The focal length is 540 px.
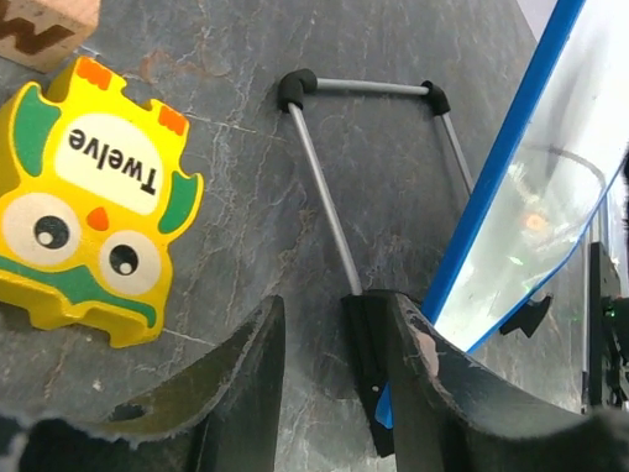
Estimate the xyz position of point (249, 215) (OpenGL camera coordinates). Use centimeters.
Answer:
(-2.4, 0.8, -20.2)

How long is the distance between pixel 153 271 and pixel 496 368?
247 millimetres

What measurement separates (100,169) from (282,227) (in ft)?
0.28

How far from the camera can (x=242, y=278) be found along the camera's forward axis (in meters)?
0.19

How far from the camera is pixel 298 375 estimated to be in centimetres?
20.1

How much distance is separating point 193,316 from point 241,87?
0.314 ft

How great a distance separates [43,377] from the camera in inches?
5.38

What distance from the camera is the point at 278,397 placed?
0.13 m

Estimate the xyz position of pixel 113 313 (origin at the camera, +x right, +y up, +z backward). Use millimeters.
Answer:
(-50, -19, -135)

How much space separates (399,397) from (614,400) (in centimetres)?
44.1

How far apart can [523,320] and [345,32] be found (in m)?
0.21

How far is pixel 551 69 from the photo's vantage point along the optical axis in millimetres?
161

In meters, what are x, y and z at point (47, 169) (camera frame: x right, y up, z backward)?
(-0.064, 0.016, -0.131)

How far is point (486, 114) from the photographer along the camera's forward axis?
41.3 centimetres

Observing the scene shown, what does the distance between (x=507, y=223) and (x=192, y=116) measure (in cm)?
12.4

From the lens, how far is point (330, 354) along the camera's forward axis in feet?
0.71

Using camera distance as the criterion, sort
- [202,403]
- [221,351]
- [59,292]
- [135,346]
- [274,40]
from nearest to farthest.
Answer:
[202,403]
[221,351]
[59,292]
[135,346]
[274,40]

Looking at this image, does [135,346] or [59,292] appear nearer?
[59,292]

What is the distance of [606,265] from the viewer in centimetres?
55.7

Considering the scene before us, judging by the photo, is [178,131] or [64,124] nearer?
[64,124]

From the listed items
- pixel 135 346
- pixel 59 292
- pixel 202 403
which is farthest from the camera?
pixel 135 346

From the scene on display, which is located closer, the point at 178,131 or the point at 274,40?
the point at 178,131

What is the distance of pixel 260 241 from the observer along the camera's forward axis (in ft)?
0.66
